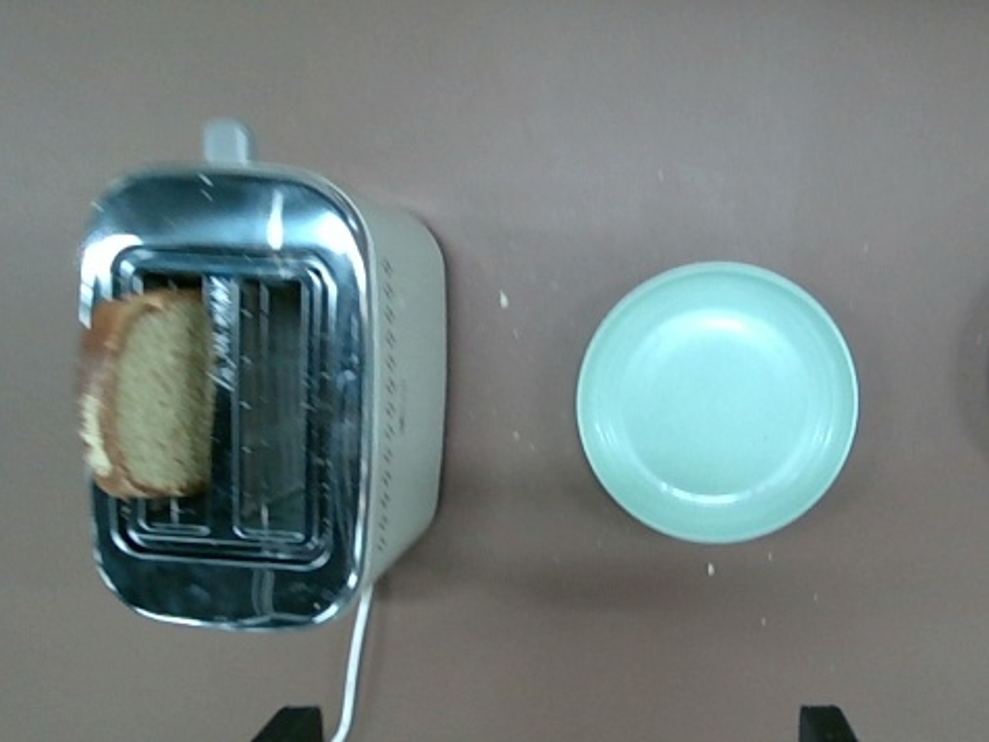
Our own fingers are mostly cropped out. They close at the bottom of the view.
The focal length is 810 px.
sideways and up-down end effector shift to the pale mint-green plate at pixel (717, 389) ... right by 8 centimeters, up by 5 centimeters
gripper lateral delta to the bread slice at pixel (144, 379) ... left by 22 centimeters
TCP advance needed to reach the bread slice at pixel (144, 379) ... 24 centimeters
